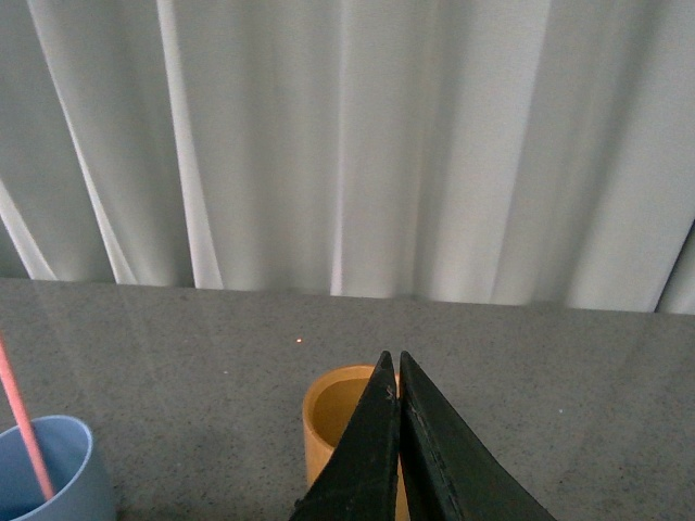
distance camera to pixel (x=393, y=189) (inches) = 20.9
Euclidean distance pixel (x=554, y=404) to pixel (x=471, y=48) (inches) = 15.1
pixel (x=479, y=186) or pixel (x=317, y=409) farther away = pixel (x=479, y=186)
